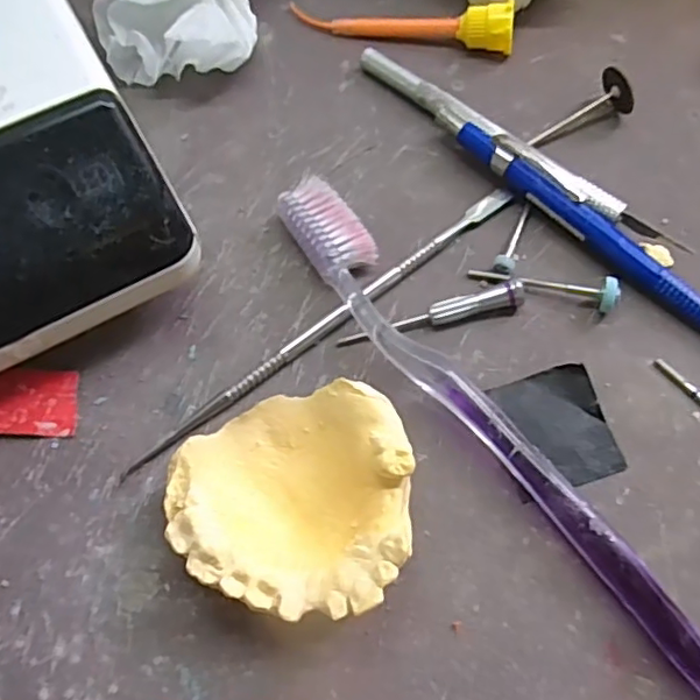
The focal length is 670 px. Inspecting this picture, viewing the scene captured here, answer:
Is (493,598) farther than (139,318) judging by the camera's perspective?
No

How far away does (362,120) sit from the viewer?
24.8cm

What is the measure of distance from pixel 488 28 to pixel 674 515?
183mm

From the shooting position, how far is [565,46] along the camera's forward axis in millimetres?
259

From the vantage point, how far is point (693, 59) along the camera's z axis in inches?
9.85

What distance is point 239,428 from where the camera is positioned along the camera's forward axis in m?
0.185

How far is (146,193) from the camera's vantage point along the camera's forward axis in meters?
0.175

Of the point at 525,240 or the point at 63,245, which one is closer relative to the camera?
the point at 63,245

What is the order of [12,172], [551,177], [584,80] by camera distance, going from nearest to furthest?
[12,172], [551,177], [584,80]

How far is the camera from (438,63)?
0.845 feet

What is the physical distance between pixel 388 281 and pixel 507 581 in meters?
0.097

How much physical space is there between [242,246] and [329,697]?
0.460 feet

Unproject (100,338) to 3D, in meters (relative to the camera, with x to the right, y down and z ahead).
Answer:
(-0.078, -0.004, 0.214)

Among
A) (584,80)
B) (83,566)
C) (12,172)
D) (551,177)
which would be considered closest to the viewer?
(12,172)

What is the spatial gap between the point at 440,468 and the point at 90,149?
0.124m

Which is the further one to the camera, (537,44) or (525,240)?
(537,44)

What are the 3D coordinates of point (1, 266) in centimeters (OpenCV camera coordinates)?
(-8.5, -2.0, 16.9)

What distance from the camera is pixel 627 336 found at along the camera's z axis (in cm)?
20.3

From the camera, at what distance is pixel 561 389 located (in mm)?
196

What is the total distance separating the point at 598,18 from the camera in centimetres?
26.3

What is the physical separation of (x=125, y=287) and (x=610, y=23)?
211 mm

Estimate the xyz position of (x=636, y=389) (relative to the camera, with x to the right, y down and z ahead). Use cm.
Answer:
(8.6, 1.2, 19.5)

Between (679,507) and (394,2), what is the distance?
219mm
